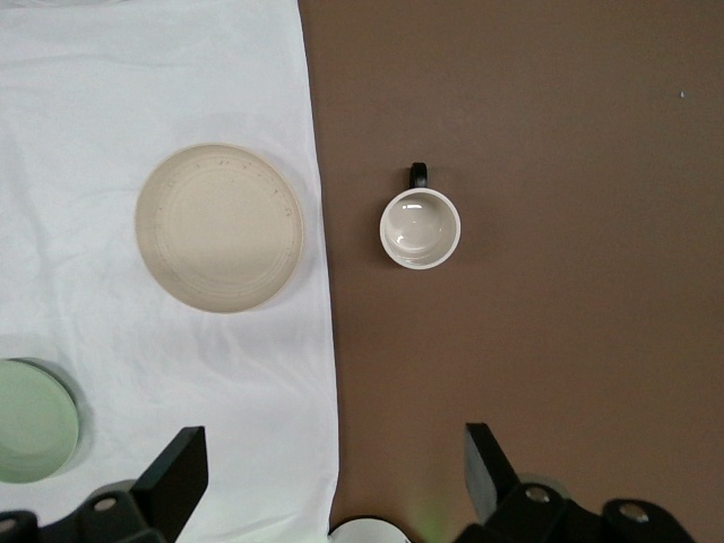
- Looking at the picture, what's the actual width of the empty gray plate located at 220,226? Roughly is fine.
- 9 inches
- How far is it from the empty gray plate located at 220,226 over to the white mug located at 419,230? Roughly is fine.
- That's roughly 11 inches.
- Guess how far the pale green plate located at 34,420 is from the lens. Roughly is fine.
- Roughly 26 inches.
